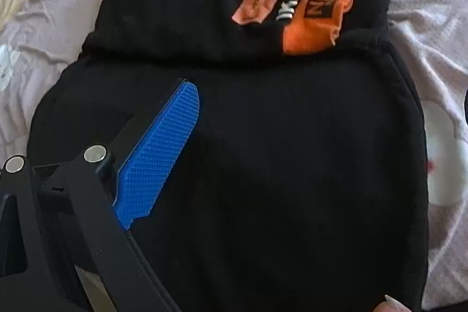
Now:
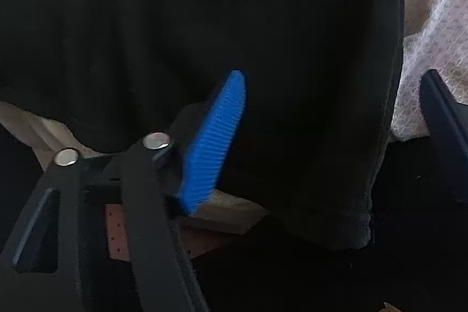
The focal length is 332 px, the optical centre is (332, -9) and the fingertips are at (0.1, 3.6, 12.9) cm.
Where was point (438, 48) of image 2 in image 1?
[452, 253]
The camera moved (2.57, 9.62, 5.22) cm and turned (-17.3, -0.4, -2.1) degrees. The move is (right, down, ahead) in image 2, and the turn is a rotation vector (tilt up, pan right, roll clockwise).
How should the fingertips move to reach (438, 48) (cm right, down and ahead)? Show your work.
Match in image 1: (452, 253)
Lens distortion: too large to triangulate
Depth by eye ~ 14.9 cm
Right of the camera ~ 5.0 cm
Down from the camera ~ 2.7 cm
From the fingertips = (right, down, depth) - fingertips = (5.0, 2.7, 14.9) - (0.1, 3.6, 12.9) = (4.9, -0.9, 2.0) cm
Between the fingers? no
